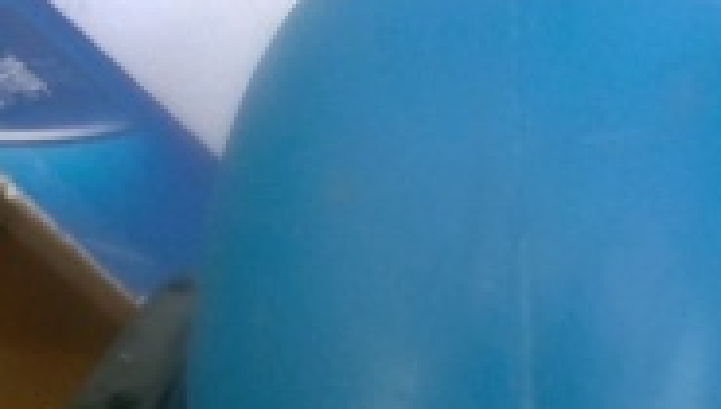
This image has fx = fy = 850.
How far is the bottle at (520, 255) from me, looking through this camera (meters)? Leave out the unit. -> 0.067
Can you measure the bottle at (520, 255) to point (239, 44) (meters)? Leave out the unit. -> 0.320
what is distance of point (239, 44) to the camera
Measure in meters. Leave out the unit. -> 0.372
